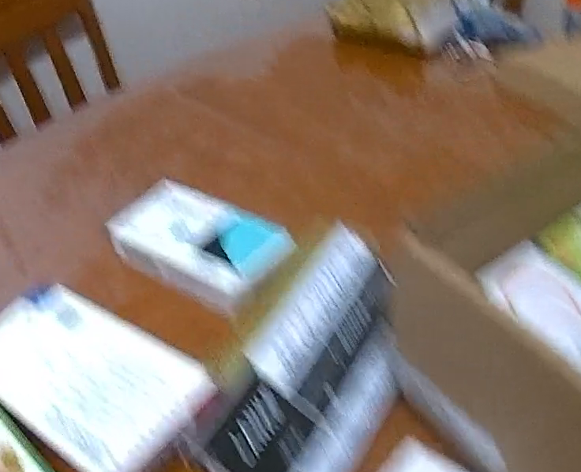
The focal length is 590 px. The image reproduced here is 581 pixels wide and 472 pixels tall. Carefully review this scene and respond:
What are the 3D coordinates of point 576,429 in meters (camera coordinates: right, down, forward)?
(0.092, 0.055, 0.163)

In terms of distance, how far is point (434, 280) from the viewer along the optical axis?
200 mm

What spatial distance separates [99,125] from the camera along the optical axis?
1.779 ft

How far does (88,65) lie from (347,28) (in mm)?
619

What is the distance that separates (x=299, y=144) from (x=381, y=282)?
0.735ft

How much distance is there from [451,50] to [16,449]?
56.6 centimetres

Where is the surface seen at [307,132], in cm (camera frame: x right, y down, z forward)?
(1.6, -8.7, 49.7)

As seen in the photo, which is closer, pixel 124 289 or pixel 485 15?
pixel 124 289

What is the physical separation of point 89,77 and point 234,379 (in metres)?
0.97

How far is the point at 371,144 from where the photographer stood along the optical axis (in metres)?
0.48

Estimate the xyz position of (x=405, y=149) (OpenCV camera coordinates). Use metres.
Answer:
(0.094, -0.071, 0.472)

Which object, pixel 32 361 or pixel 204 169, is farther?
pixel 204 169

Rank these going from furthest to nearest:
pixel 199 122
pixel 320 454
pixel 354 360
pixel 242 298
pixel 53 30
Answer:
pixel 53 30
pixel 199 122
pixel 242 298
pixel 354 360
pixel 320 454

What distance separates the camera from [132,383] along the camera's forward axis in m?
0.25

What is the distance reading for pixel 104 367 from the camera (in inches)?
10.19

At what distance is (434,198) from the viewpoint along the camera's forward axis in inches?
16.57

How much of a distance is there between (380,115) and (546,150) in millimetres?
256

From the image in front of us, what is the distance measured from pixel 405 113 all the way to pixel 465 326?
35.4cm

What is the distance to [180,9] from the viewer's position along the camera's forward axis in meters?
1.13

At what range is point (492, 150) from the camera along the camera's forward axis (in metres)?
0.47

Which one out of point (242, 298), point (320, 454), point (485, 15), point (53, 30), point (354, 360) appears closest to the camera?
point (320, 454)

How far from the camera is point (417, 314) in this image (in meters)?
0.22

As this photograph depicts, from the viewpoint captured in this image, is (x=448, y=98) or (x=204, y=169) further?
(x=448, y=98)
